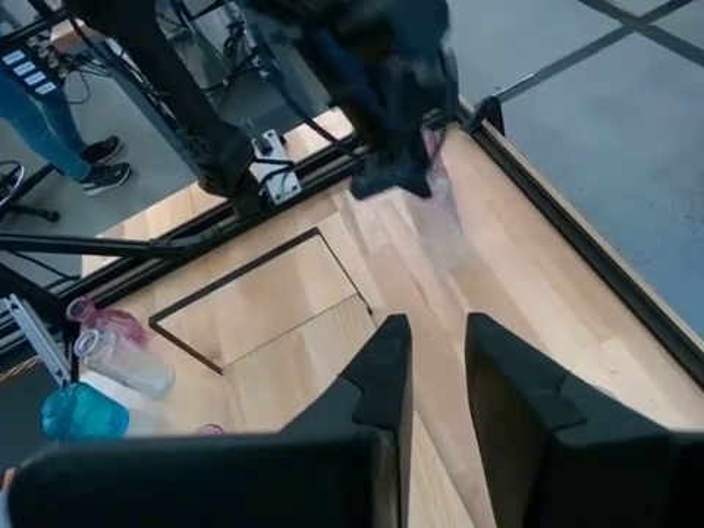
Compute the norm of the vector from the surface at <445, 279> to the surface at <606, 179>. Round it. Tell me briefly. It comes to 124 centimeters.
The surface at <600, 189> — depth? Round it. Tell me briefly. Somewhere near 154 centimeters.
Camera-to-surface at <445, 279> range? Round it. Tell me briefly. That's 62 centimeters.
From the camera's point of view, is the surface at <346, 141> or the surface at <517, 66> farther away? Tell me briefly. I think the surface at <517, 66>.
